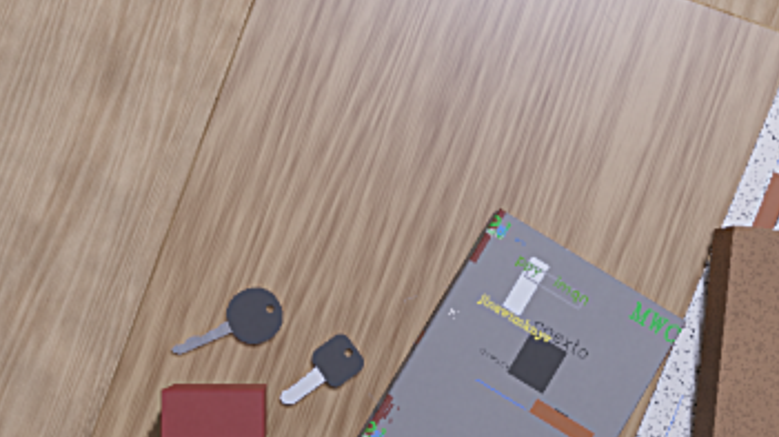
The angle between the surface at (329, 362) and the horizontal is 1 degree.
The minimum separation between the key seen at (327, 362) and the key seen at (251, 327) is 2.0 cm.
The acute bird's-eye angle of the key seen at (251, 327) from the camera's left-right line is 32 degrees.
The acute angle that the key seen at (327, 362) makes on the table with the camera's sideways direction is 36 degrees.
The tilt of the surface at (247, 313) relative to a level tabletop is 0 degrees.
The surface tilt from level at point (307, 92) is 0 degrees.
